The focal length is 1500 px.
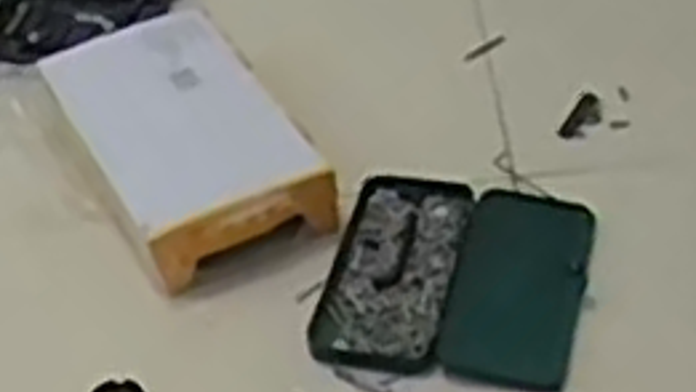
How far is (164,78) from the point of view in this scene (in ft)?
5.293

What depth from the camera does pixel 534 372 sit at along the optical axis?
53.24 inches

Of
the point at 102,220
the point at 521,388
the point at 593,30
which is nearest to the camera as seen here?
the point at 521,388

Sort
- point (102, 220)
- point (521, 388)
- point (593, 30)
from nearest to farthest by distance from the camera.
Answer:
point (521, 388) → point (102, 220) → point (593, 30)

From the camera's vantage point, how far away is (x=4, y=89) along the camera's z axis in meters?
1.715

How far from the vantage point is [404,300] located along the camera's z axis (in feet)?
4.672

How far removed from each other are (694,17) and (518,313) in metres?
0.527

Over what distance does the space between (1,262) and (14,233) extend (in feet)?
0.150

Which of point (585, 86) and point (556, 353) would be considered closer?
point (556, 353)

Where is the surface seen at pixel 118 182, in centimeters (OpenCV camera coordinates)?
(-24.7, -1.4, 161.8)

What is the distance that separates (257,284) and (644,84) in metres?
0.514

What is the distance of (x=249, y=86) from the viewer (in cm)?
161.7

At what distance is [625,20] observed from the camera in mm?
1739

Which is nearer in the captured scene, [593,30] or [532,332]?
[532,332]

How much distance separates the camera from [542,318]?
1.394 m

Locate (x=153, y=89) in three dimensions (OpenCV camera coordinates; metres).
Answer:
(-0.210, -0.115, 1.617)

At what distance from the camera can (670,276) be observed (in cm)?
144.5

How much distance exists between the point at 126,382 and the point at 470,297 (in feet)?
1.086

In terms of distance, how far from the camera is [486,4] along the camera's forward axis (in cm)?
183.2

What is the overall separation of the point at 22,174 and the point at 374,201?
386mm

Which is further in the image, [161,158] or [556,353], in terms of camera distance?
[161,158]

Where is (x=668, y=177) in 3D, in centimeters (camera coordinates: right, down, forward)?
(33.4, -1.9, 155.7)
